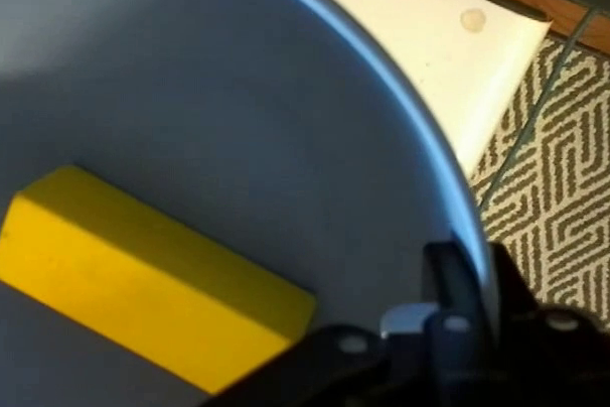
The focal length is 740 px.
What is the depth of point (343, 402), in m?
0.112
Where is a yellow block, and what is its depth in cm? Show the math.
Pixel: (143, 280)
Endpoints: (117, 342), (181, 225)
Size in the image = sqrt((181 - 117)^2 + (342 - 225)^2) = 133 px
True size: about 3.8 cm
Depth = focal length * true size / size in the image = 740 * 3.8 / 133 = 21.1 cm
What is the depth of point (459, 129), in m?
0.417
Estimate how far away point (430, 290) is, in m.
0.159
